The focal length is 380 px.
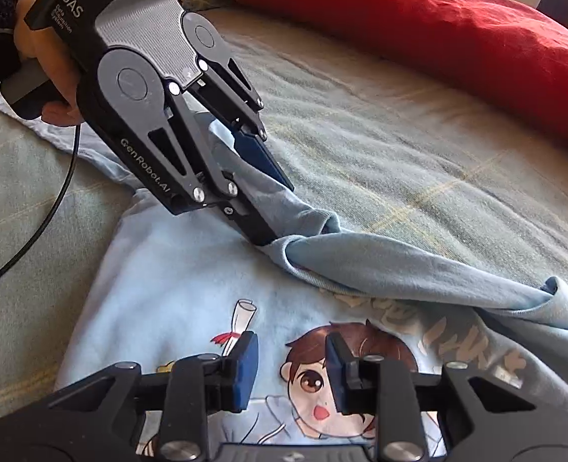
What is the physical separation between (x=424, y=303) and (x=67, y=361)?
18.4 centimetres

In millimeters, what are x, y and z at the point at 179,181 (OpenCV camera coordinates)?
(-49, -24, 172)

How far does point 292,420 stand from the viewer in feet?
0.483

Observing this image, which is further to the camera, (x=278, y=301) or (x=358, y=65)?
(x=358, y=65)

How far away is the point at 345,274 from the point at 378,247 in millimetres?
23

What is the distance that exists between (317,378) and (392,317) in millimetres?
54

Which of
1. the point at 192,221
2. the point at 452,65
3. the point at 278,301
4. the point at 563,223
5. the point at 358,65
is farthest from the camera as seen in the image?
the point at 358,65

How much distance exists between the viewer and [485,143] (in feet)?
1.233

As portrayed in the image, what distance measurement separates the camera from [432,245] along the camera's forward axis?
0.244 metres

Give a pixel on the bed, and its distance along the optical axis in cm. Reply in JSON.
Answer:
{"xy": [408, 144], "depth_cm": 36.0}

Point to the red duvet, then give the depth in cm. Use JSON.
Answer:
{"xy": [484, 37], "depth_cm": 43.0}

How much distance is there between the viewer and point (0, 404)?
0.142 m

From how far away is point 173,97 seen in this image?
7.15 inches

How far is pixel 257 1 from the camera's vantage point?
773 millimetres

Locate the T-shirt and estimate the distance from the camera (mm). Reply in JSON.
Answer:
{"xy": [185, 281], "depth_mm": 204}

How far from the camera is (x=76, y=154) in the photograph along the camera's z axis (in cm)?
30.9

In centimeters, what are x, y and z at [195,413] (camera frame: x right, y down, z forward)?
(-1.7, 3.5, 6.6)

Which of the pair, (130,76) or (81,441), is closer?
(81,441)

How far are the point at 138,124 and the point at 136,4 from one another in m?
0.072

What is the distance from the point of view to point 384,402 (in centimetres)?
7.1
